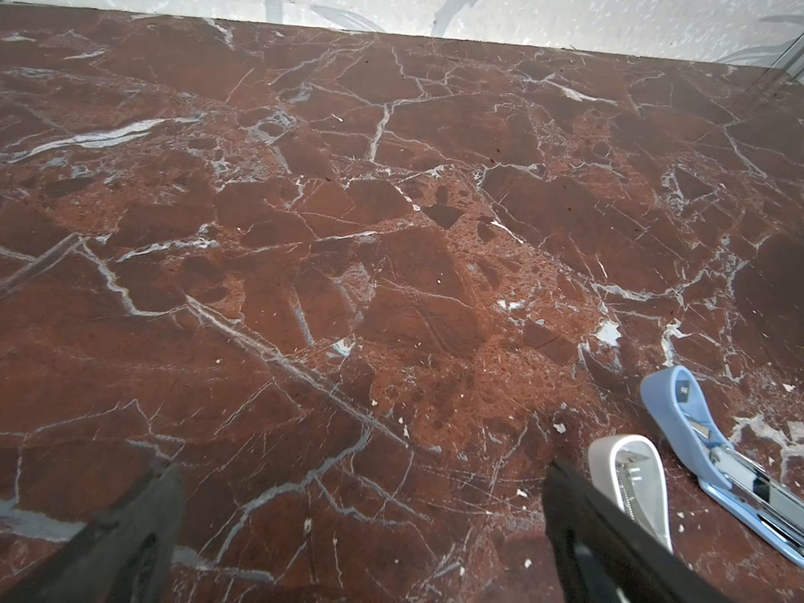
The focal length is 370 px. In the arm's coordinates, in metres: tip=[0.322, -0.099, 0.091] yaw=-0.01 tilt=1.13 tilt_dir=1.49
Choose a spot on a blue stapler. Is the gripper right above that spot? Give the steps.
Blue stapler: at (736, 483)
Spot straight below the gripper: (329, 525)
Error right in the picture ≈ 0.198 m
Error up in the picture ≈ 0.015 m
Picture right, in the arm's axes = (cos(yaw), sin(yaw)) = (cos(-0.01), sin(-0.01)) = (1.000, -0.010)
Picture up, in the arm's axes = (-sin(yaw), cos(yaw)) = (0.010, 1.000)
Move = error right × picture right + error up × picture up = 0.198 × (1.000, -0.010) + 0.015 × (0.010, 1.000) = (0.198, 0.013) m
Goal = tip + move = (0.322, -0.099) + (0.198, 0.013) = (0.520, -0.086) m
Length of the move = √(0.198² + 0.013²) = 0.198 m
Lined up (within 0.02 m)? 0.198 ≥ 0.02, so no
